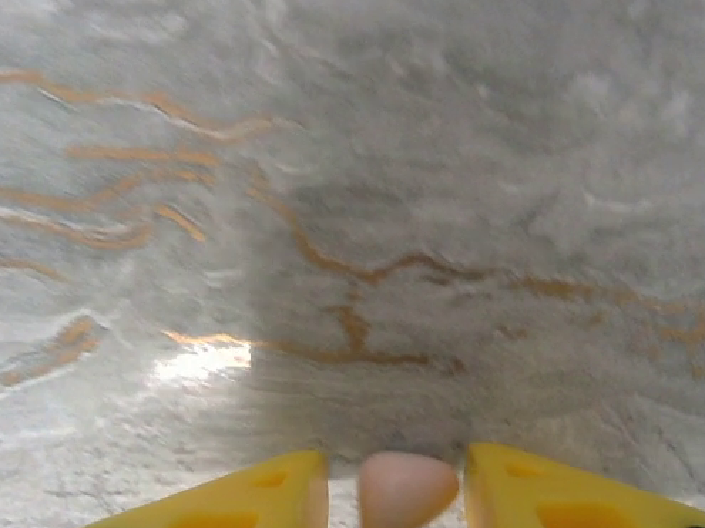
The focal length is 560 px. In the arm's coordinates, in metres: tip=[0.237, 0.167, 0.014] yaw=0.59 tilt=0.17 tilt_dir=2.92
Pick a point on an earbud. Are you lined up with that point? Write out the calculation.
Earbud: at (403, 487)
Going straight down, the gripper lands at: (395, 472)
Error right in the picture ≈ 0.002 m
Error up in the picture ≈ 0.000 m
Picture right, in the arm's axes = (cos(yaw), sin(yaw)) = (cos(0.59), sin(0.59)) = (0.831, 0.556)
Picture up, in the arm's axes = (-sin(yaw), cos(yaw)) = (-0.556, 0.831)
Move = error right × picture right + error up × picture up = 0.002 × (0.831, 0.556) + 0.000 × (-0.556, 0.831) = (0.002, 0.001) m
Target = tip + move = (0.237, 0.167) + (0.002, 0.001) = (0.239, 0.168) m
Length of the move = √(0.002² + 0.001²) = 0.002 m
Lined up (within 0.02 m)? 0.002 < 0.02, so yes
